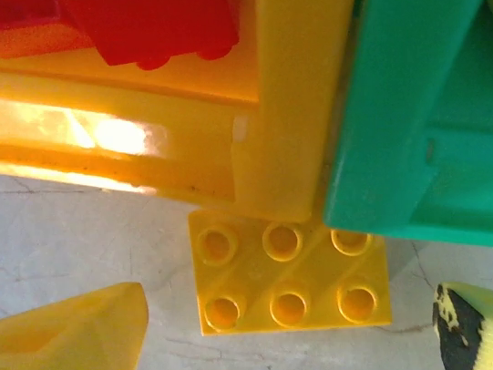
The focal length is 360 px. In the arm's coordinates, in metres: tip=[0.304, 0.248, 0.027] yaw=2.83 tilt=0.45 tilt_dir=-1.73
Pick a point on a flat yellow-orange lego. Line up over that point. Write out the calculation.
Flat yellow-orange lego: at (290, 279)
Spot straight below the gripper: (289, 301)
Gap right in the image ≈ 0.002 m
Gap up in the image ≈ 0.008 m
Image right, in the arm's axes = (cos(yaw), sin(yaw)) = (cos(2.83), sin(2.83)) = (-0.952, 0.307)
Image up, in the arm's axes = (-sin(yaw), cos(yaw)) = (-0.307, -0.952)
Move = gap right * image right + gap up * image up = 0.002 * (-0.952, 0.307) + 0.008 * (-0.307, -0.952) = (-0.004, -0.007) m
New position = tip + move = (0.304, 0.248) + (-0.004, -0.007) = (0.300, 0.241) m
Distance to move = sqrt((-0.004)^2 + (-0.007)^2) = 0.008 m
Lined up before the move (within 0.02 m)? 0.008 < 0.02, so yes
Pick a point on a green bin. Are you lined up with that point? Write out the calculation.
Green bin: at (406, 83)
Spot straight below the gripper: (289, 301)
Gap right in the image ≈ 0.018 m
Gap up in the image ≈ 0.045 m
Image right, in the arm's axes = (cos(yaw), sin(yaw)) = (cos(2.83), sin(2.83)) = (-0.952, 0.307)
Image up, in the arm's axes = (-sin(yaw), cos(yaw)) = (-0.307, -0.952)
Move = gap right * image right + gap up * image up = 0.018 * (-0.952, 0.307) + 0.045 * (-0.307, -0.952) = (-0.031, -0.037) m
New position = tip + move = (0.304, 0.248) + (-0.031, -0.037) = (0.273, 0.211) m
Distance to move = sqrt((-0.031)^2 + (-0.037)^2) = 0.048 m
Lined up (within 0.02 m)? 0.048 >= 0.02, so no
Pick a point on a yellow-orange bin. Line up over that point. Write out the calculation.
Yellow-orange bin: at (288, 83)
Spot straight below the gripper: (289, 301)
Gap right in the image ≈ 0.004 m
Gap up in the image ≈ 0.045 m
Image right, in the arm's axes = (cos(yaw), sin(yaw)) = (cos(2.83), sin(2.83)) = (-0.952, 0.307)
Image up, in the arm's axes = (-sin(yaw), cos(yaw)) = (-0.307, -0.952)
Move = gap right * image right + gap up * image up = 0.004 * (-0.952, 0.307) + 0.045 * (-0.307, -0.952) = (-0.018, -0.042) m
New position = tip + move = (0.304, 0.248) + (-0.018, -0.042) = (0.286, 0.206) m
Distance to move = sqrt((-0.018)^2 + (-0.042)^2) = 0.046 m
Lined up before the move (within 0.02 m)? 0.046 >= 0.02, so no
